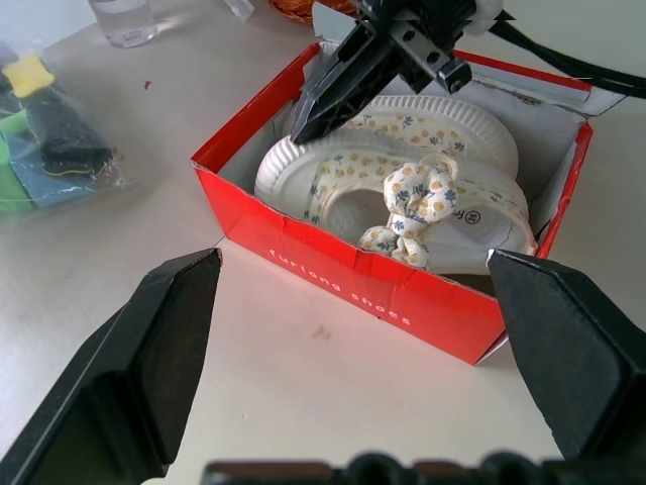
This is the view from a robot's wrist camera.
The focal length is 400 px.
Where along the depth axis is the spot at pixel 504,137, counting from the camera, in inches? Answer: Around 10 inches.
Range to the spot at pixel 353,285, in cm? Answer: Around 24 centimetres.
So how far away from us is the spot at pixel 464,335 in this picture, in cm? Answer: Around 21 centimetres.
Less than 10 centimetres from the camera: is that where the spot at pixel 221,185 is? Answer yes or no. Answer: No.
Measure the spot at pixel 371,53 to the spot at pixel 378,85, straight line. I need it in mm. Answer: Around 18 millimetres.
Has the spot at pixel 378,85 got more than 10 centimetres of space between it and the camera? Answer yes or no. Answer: Yes.
